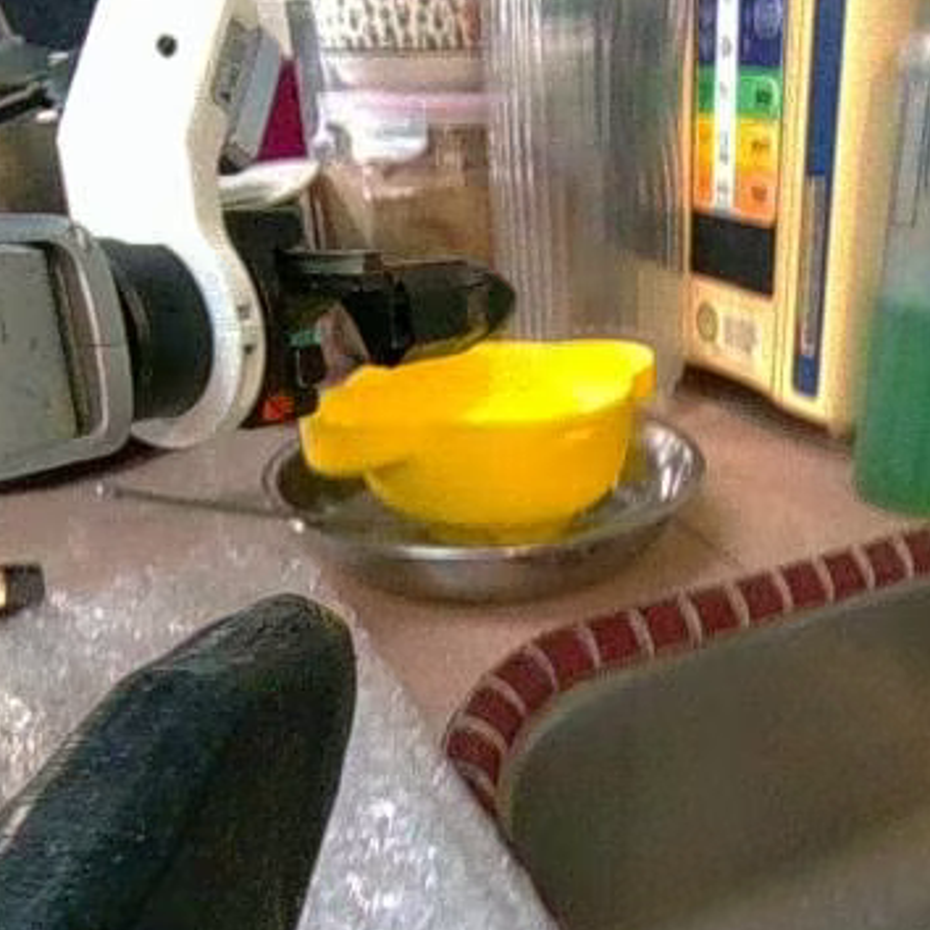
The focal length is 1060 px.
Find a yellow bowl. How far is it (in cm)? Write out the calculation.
Position in the image: (489, 442)
Endpoints: (303, 441), (629, 441)
Size in the image = 629 - 303 = 326 px
Physical size ≈ 11.0 cm
Distance = focal length × physical size / size in the image = 1060 × 11.0 / 326 = 35.8 cm
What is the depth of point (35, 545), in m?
0.403
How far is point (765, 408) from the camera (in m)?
0.521
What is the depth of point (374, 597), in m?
0.353
